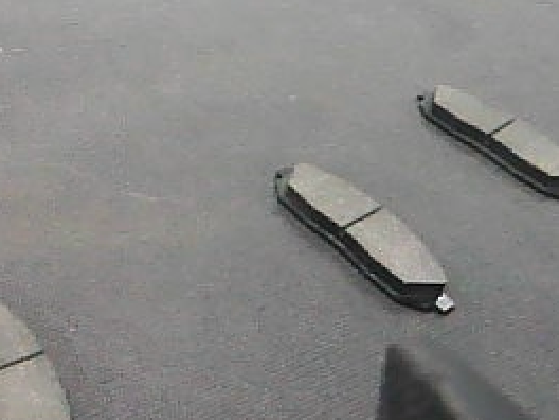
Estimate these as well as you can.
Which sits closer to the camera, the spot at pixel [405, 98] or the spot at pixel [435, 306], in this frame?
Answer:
Between the spot at pixel [405, 98] and the spot at pixel [435, 306], the one closer to the camera is the spot at pixel [435, 306].
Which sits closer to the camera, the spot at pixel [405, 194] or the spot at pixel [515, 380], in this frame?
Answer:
Between the spot at pixel [405, 194] and the spot at pixel [515, 380], the one closer to the camera is the spot at pixel [515, 380].
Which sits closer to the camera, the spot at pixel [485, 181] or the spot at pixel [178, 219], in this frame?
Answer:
Between the spot at pixel [485, 181] and the spot at pixel [178, 219], the one closer to the camera is the spot at pixel [178, 219].
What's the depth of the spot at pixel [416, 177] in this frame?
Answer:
Judging by eye, the spot at pixel [416, 177] is 60.3cm from the camera.
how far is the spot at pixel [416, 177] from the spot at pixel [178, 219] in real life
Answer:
The spot at pixel [416, 177] lies at a distance from the spot at pixel [178, 219] of about 15.0cm.
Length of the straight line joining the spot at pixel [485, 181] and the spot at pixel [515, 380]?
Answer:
distance from the spot at pixel [485, 181] to the spot at pixel [515, 380] is roughly 14.9cm
